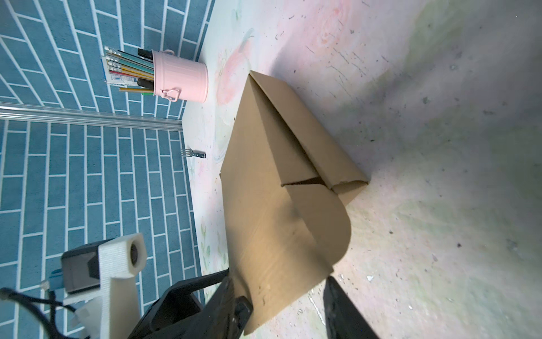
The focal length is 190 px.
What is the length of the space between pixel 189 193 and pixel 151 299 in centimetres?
35.1

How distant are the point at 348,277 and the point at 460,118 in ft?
0.486

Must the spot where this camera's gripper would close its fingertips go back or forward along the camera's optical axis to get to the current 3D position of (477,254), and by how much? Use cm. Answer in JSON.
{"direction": "forward", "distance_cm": 1.9}

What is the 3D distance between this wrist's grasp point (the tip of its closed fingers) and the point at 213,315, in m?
0.033

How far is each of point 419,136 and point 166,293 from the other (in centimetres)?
27.3

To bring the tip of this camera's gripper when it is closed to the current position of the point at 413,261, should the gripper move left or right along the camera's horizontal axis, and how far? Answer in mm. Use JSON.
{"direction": "right", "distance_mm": 102}

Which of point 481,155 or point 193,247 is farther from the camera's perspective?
point 193,247

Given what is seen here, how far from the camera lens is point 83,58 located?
486 millimetres

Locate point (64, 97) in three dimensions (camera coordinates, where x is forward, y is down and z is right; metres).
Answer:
(0.581, -0.229, -0.642)

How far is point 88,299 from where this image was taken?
0.498 feet

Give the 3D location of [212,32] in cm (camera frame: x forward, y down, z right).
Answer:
(44.7, -31.8, -14.7)

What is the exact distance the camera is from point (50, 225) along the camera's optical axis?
1.804 ft

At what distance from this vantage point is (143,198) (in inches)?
27.15

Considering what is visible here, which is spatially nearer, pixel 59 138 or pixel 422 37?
pixel 422 37

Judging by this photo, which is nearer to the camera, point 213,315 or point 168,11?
point 213,315

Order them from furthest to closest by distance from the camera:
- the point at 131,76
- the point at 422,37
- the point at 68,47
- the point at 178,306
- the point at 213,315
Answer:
1. the point at 68,47
2. the point at 131,76
3. the point at 178,306
4. the point at 422,37
5. the point at 213,315

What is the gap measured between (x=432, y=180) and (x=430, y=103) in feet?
0.159

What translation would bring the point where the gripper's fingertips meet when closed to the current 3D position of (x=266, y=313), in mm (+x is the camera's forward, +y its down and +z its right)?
(42, 40, -6)

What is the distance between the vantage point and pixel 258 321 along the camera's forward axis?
0.486 ft

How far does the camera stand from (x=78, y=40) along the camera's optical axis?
446mm

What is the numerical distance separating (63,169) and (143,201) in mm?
234

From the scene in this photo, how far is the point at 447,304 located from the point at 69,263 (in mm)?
273

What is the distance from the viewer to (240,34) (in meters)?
0.338

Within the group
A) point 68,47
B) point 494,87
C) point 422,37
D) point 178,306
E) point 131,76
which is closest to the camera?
point 494,87

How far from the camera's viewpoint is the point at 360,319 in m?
0.067

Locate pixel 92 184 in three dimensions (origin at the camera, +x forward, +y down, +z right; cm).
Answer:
(62.6, 2.2, -60.1)

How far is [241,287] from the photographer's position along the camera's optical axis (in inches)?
6.84
